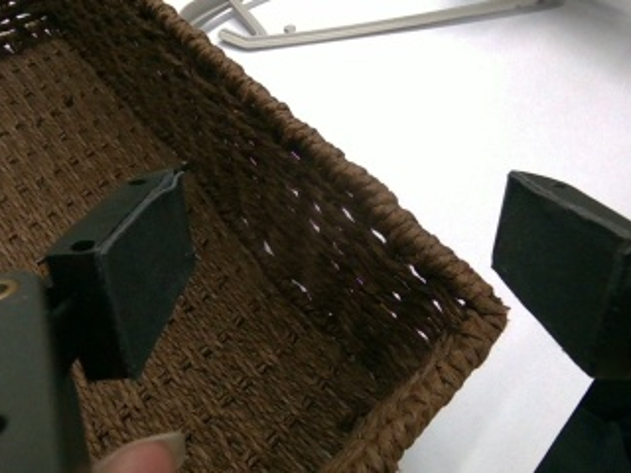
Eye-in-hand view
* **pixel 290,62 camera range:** 0.345 meters
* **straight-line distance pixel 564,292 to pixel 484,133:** 0.260 meters
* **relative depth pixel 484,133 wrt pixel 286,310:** 0.088 meters
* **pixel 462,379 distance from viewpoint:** 0.103 meters
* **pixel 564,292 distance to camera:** 0.088 meters
